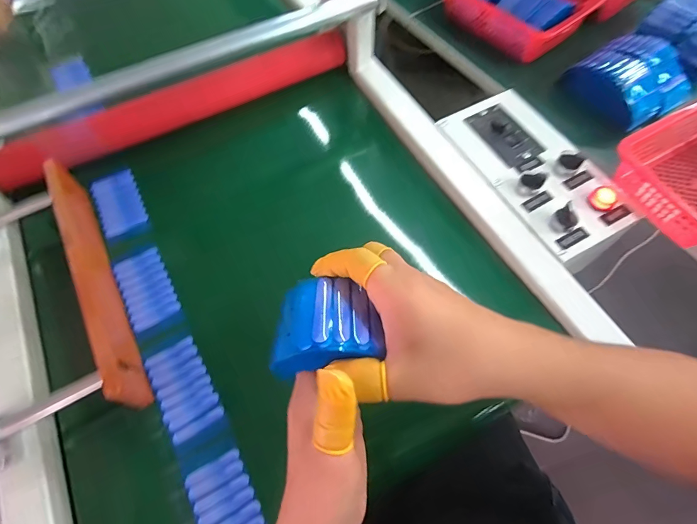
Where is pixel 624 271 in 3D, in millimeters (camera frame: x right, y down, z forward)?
(847, 30, 1186)

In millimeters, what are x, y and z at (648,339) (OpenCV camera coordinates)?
(948, 243, 1221)

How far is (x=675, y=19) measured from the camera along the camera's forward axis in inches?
23.32

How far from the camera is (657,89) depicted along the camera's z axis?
0.538m

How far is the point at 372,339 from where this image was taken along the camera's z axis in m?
0.237

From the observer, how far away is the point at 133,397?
0.353 metres

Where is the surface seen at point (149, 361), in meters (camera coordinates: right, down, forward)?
(-0.208, 0.104, 0.405)

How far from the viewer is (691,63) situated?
0.582m

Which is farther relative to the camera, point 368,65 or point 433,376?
point 368,65

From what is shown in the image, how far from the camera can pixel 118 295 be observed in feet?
1.432

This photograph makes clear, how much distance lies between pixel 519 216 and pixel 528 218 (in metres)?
0.011

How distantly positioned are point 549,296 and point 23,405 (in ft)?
1.781

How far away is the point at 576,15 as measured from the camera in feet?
1.966

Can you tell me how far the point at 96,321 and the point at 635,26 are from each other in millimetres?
908

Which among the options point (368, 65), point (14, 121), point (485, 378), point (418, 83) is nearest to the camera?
point (485, 378)

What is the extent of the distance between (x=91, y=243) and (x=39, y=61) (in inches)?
17.92

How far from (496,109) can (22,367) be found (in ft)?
2.148

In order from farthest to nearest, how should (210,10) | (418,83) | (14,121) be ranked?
(418,83)
(210,10)
(14,121)

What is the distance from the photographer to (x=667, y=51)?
1.787 ft

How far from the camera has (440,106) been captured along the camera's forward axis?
1.044m

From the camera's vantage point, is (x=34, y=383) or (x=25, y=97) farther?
(x=25, y=97)

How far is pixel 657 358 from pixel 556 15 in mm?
600

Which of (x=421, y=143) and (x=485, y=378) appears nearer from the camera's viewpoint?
(x=485, y=378)
